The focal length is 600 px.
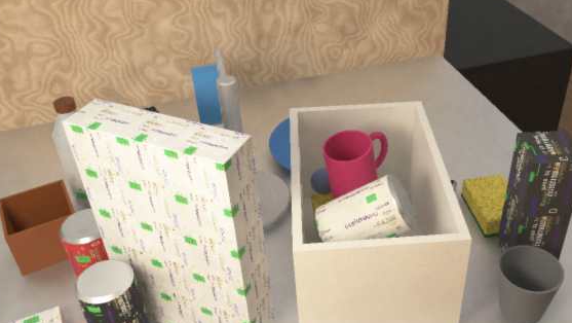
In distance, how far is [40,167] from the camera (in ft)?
3.671

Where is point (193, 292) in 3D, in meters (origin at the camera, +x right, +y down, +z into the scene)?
(-0.109, 0.156, 0.732)

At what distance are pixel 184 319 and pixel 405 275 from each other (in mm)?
290

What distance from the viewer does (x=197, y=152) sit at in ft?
1.943

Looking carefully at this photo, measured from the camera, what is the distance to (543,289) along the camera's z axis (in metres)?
0.767

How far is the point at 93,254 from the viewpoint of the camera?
790 millimetres

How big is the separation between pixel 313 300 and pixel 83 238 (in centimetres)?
30.0

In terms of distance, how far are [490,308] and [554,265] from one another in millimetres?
102

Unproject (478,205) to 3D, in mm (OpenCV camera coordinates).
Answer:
(296, 67, 898)

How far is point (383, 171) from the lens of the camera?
0.960 m

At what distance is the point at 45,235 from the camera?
2.903 ft

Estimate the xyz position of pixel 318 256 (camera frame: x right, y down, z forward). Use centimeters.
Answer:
(3.7, 10.5, 66.5)

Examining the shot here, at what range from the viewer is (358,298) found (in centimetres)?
70.8

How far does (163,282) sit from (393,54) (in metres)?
0.817

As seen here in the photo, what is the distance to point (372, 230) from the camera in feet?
2.318

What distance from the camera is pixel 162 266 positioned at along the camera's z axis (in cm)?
73.0
